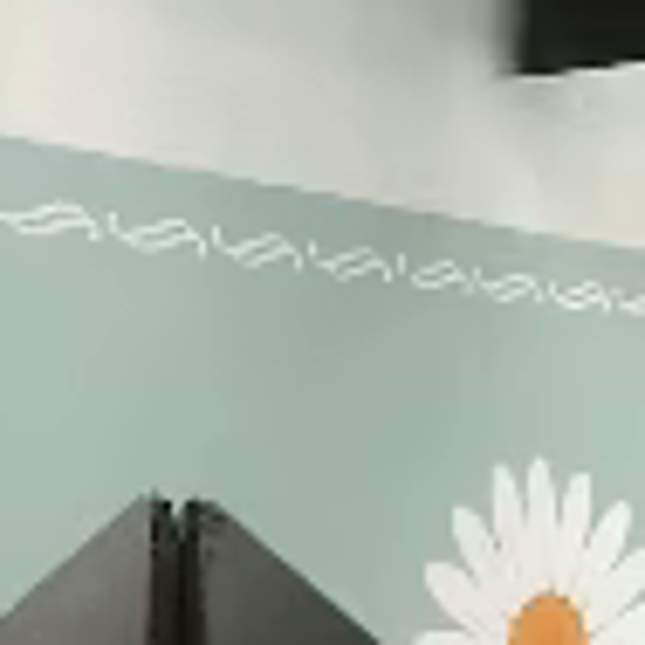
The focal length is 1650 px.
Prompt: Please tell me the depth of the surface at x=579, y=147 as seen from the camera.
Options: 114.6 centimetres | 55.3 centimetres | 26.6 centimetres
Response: 55.3 centimetres

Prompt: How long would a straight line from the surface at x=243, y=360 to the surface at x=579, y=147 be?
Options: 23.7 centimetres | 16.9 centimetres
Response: 16.9 centimetres

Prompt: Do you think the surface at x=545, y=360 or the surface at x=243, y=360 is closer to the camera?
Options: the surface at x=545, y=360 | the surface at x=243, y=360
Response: the surface at x=243, y=360

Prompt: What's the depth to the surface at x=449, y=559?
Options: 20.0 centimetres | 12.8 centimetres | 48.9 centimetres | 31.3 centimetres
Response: 48.9 centimetres

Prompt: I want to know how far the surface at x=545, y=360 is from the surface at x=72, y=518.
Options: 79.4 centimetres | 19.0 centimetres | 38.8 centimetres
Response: 19.0 centimetres

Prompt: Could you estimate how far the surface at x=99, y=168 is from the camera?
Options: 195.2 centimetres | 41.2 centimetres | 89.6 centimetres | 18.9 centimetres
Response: 41.2 centimetres

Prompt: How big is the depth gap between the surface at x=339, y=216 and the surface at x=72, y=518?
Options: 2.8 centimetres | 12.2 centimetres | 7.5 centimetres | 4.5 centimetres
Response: 7.5 centimetres

